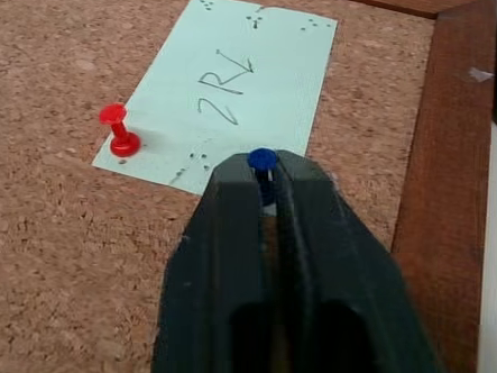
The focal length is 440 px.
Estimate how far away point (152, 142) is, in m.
0.114
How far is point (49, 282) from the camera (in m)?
0.091
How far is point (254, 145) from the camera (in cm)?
11.3
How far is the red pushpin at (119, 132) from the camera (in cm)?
11.4
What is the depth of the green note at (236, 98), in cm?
12.6
